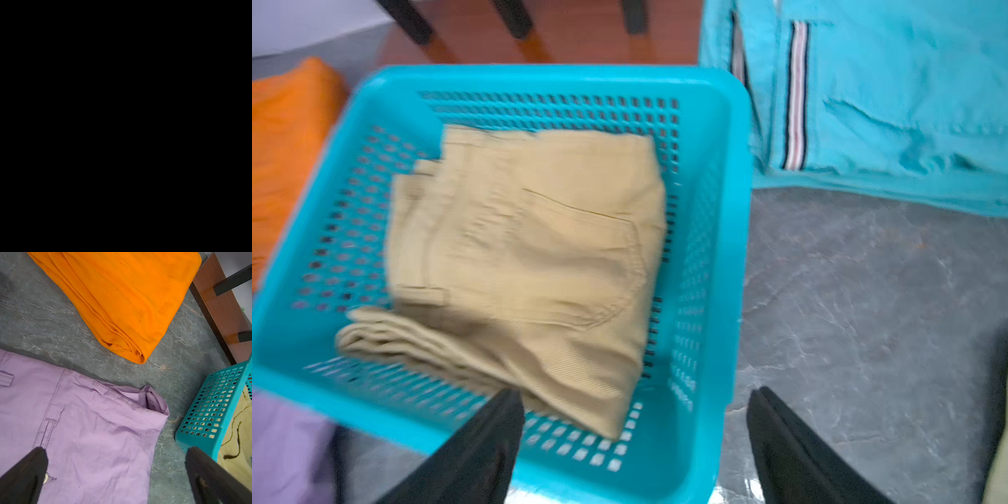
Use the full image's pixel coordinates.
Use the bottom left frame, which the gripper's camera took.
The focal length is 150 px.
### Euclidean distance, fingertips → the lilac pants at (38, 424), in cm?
about 13.5 centimetres

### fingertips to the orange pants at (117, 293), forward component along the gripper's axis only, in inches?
about 8.1 inches

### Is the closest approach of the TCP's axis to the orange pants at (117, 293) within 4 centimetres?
no

